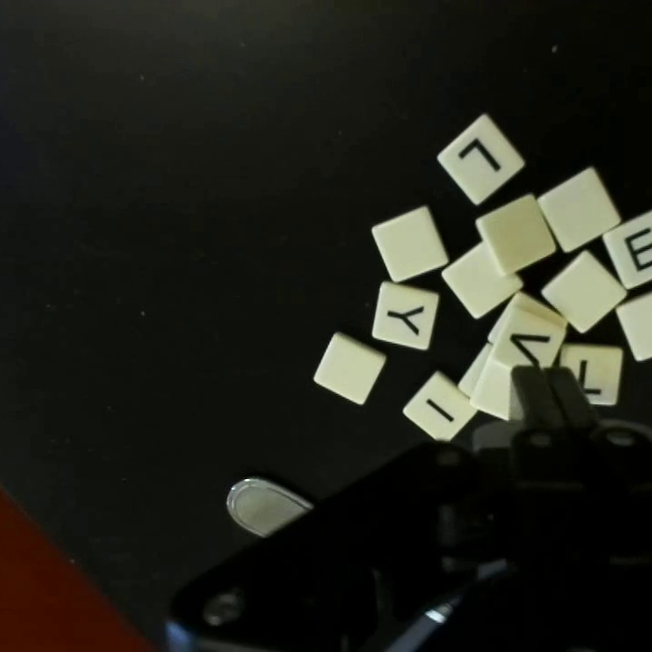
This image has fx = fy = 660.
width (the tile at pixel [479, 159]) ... 19 mm.
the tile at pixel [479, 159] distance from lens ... 194 mm.
